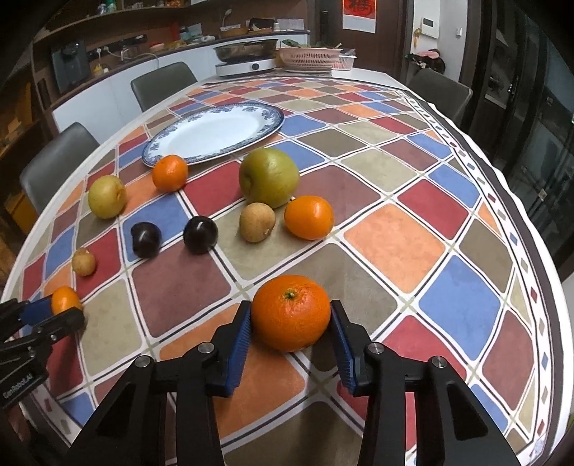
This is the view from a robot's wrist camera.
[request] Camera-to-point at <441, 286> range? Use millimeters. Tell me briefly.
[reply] The point at <441, 286> sits 133 mm from the camera.
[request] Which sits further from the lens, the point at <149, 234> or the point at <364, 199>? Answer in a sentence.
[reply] Between the point at <364, 199> and the point at <149, 234>, the one lying at greater depth is the point at <364, 199>.
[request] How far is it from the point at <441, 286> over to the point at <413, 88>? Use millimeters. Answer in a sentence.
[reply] The distance from the point at <441, 286> to the point at <413, 88> is 862 mm.
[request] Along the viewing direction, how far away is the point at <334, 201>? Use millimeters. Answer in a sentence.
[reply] Along the camera's viewing axis, the point at <334, 201> is 186 mm out.
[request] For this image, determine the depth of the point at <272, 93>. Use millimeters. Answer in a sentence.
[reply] From the lens, the point at <272, 93> is about 422 mm away.
